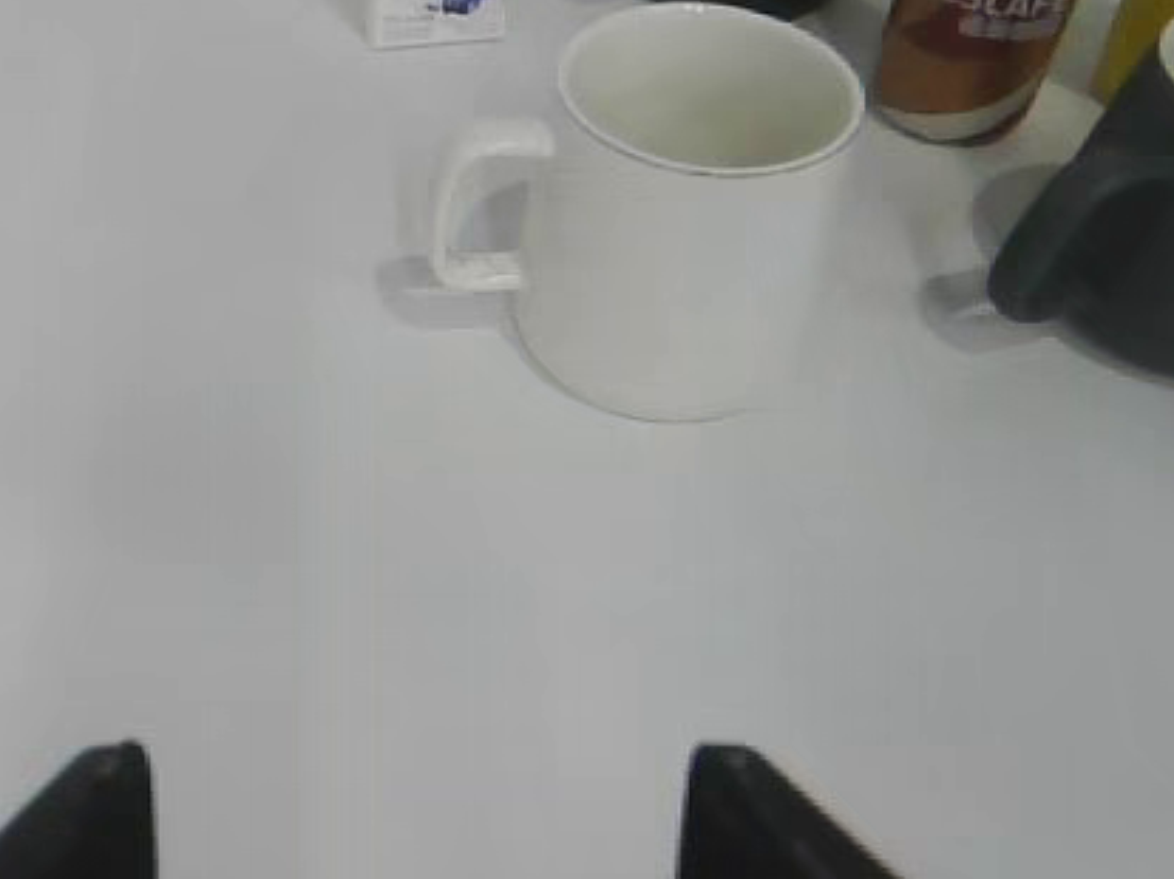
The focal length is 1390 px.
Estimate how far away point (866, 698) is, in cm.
34.4
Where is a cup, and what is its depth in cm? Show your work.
Pixel: (670, 265)
Edge pixels: (593, 401), (683, 3)
Apparent size = √((683 − 593)² + (401 − 3)²) = 408 px
Real size ≈ 11.5 cm
Distance from the camera = focal length × real size ÷ apparent size = 1390 × 11.5 ÷ 408 = 39.2 cm
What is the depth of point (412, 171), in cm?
48.5
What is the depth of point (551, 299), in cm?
40.2
